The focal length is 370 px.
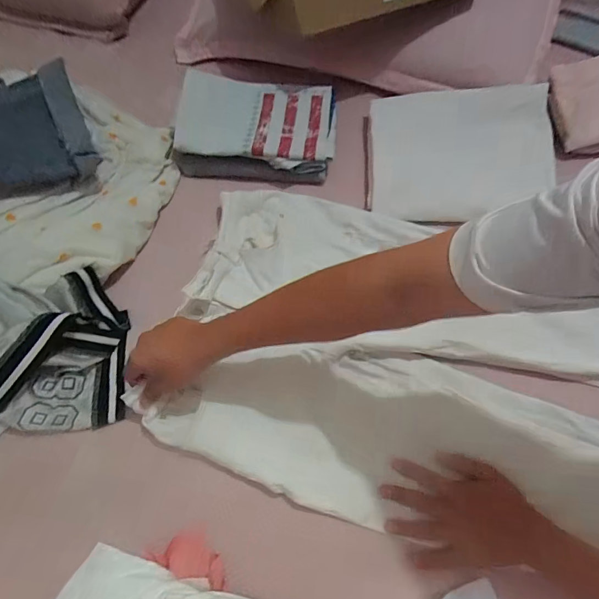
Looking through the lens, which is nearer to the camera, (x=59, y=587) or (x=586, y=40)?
(x=59, y=587)

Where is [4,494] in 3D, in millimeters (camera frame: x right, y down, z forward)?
(-375, 248, 474)

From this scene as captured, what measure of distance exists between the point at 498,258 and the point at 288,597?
0.422m

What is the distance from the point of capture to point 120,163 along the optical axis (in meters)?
0.638

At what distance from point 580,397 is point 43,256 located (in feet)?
2.472

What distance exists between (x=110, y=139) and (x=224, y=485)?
58.7 cm

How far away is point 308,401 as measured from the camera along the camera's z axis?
0.489m

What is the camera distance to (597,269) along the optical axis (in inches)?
8.34

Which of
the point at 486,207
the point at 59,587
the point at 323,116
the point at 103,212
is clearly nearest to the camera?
the point at 59,587

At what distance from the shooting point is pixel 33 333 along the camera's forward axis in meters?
0.484

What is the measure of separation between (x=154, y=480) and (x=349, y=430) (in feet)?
0.852

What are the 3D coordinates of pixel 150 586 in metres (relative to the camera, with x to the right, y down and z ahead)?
(-0.158, 0.306, 0.396)

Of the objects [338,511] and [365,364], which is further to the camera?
[365,364]

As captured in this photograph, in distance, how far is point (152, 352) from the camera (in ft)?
1.448

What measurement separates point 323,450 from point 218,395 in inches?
5.88

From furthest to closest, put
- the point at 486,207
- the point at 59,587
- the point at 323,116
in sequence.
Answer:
1. the point at 486,207
2. the point at 323,116
3. the point at 59,587

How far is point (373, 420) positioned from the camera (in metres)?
0.488

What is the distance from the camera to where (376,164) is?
69.1 centimetres

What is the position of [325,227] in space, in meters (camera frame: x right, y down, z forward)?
(0.040, -0.113, 0.583)

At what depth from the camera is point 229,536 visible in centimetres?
43.2

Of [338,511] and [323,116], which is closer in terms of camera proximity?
[338,511]

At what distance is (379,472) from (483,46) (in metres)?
0.793

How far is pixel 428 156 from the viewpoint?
2.212ft
